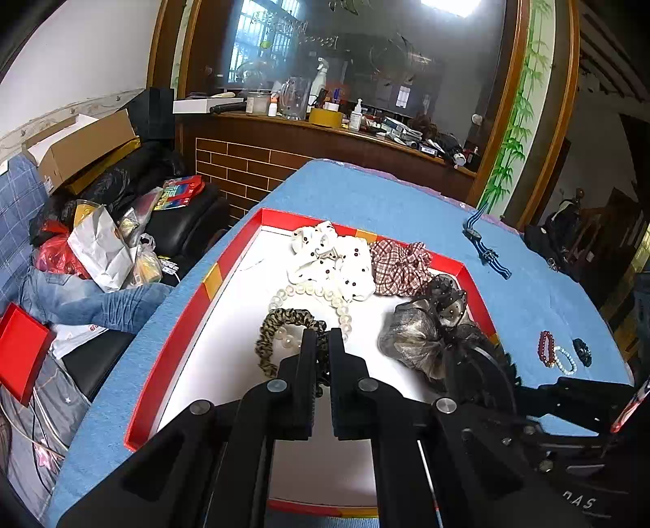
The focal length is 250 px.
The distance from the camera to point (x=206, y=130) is 0.81 m.
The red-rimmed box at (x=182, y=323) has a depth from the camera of 0.14 m.
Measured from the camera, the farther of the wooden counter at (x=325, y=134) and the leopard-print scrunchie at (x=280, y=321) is the wooden counter.
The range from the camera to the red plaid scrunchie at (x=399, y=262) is 0.23 m.
